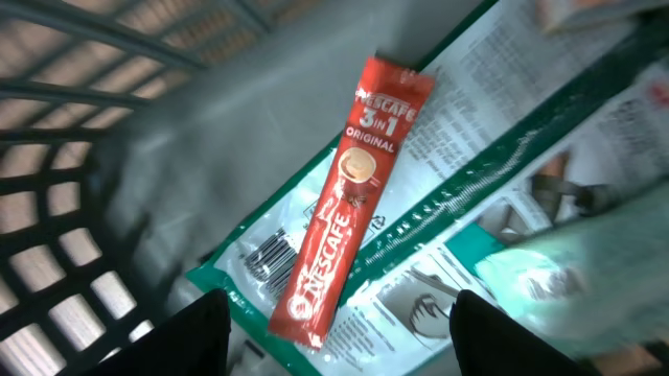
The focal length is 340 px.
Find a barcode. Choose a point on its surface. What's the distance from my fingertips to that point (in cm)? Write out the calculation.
Where the fingertips would meet: pixel (333, 308), depth ≈ 9.5 cm
Barcode: pixel (270, 261), depth ≈ 19.1 cm
Forward = object depth − fingertip depth = 19.1 − 9.5 = 9.6 cm
Right of the fingertips ≈ -3.7 cm
Down from the fingertips ≈ 0.8 cm
Straight-line distance = √(forward² + right² + down²) = √(9.6² + (-3.7)² + 0.8²) = 10.3 cm
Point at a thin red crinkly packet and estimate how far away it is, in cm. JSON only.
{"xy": [393, 90], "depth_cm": 15.8}
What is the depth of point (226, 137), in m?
0.18
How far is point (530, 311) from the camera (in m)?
0.17
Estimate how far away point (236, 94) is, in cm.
17.9
